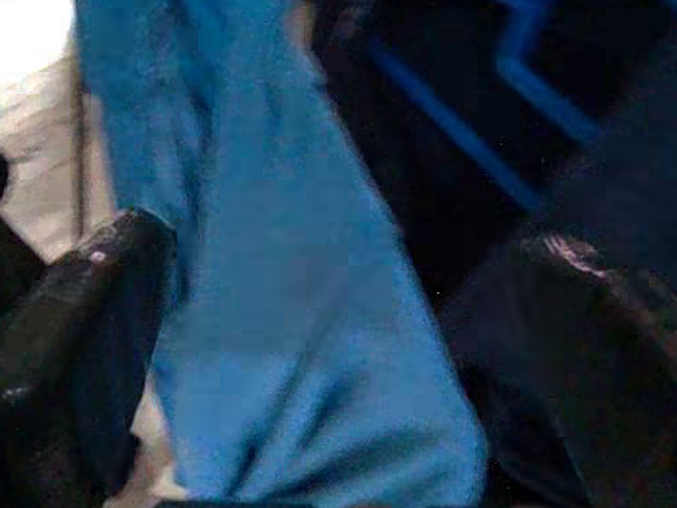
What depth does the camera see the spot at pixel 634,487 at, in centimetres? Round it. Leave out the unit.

8

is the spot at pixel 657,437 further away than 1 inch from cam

Yes.

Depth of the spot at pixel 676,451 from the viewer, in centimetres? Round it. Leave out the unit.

7

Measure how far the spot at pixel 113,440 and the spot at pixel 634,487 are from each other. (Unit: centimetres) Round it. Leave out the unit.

7

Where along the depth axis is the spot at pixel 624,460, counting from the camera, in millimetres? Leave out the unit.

76

